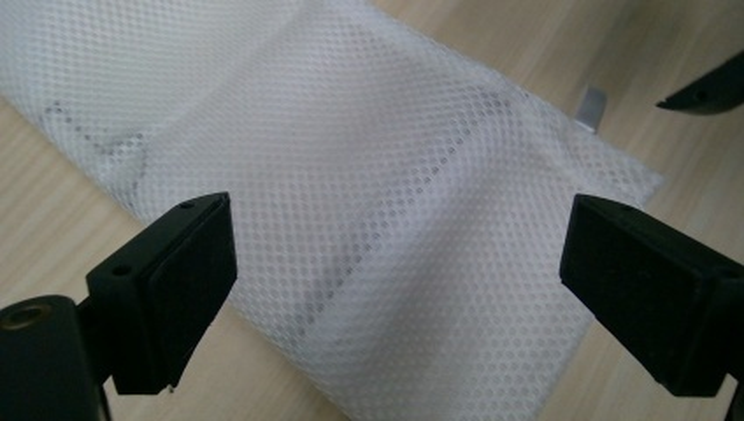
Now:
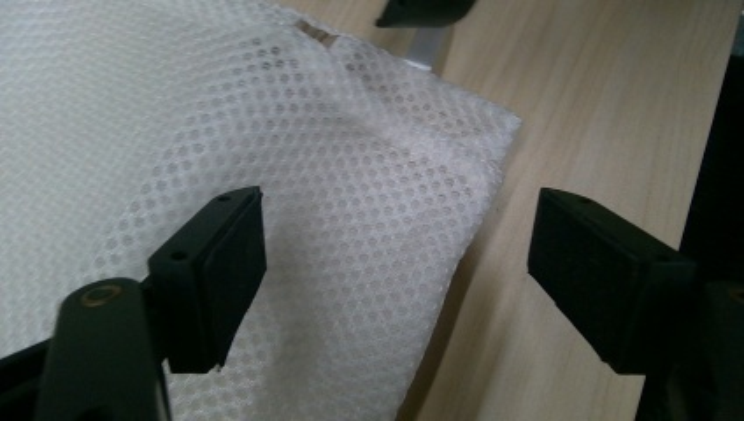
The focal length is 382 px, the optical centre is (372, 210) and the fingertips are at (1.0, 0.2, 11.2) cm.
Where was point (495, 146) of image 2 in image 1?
[639, 194]
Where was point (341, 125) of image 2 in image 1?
[539, 160]
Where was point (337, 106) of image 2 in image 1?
[540, 146]
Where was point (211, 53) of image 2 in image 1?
[458, 97]
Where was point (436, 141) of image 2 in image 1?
[598, 182]
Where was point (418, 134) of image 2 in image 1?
[586, 175]
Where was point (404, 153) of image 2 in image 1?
[578, 188]
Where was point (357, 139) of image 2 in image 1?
[547, 171]
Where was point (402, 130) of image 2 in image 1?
[577, 171]
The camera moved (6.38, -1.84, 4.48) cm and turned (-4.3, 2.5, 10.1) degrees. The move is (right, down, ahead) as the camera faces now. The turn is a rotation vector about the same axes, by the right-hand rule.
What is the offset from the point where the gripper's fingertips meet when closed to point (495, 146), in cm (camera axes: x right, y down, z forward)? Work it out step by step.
Match in image 1: (639, 194)
Lens distortion: small
Corrected for the turn = (639, 194) rotated by (4.3, -2.5, -10.1) degrees = (608, 122)
Shift in x = 608 − 495 = 113 px
Pixels from centre = 608 − 372 = 236 px
Depth = (focal length × move right − pixels from centre × move ahead) ÷ shift = (382 × 6.38 − 236 × 4.48) ÷ 113 = (2437.16 − 1057.28) ÷ 113 = 1379.88 ÷ 113 = 12.2 cm
Right of the camera = (x − centre x) × depth ÷ focal length = (495 − 372) × 12.2 ÷ 382 = 3.9 cm
Down from the camera = (y − centre y) × depth ÷ focal length = (146 − 210) × 12.2 ÷ 382 = -2.0 cm
Offset = (right, down, depth) − fingertips = (3.9, -2.0, 12.2) − (1.0, 0.2, 11.2) = (2.9, -2.2, 1.0) cm
Between the fingers? no
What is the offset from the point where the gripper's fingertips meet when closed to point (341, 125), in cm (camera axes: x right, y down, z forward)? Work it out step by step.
Match in image 1: (539, 160)
Lens distortion: small
Corrected for the turn = (539, 160) rotated by (4.3, -2.5, -10.1) degrees = (508, 105)
Shift in x = 508 − 341 = 167 px
Pixels from centre = 508 − 372 = 136 px
Depth = (focal length × move right − pixels from centre × move ahead) ÷ shift = (382 × 6.38 − 136 × 4.48) ÷ 167 = (2437.16 − 609.28) ÷ 167 = 1827.88 ÷ 167 = 10.9 cm
Right of the camera = (x − centre x) × depth ÷ focal length = (341 − 372) × 10.9 ÷ 382 = -0.9 cm
Down from the camera = (y − centre y) × depth ÷ focal length = (125 − 210) × 10.9 ÷ 382 = -2.4 cm
Offset = (right, down, depth) − fingertips = (-0.9, -2.4, 10.9) − (1.0, 0.2, 11.2) = (-1.9, -2.6, -0.3) cm
Between the fingers? no
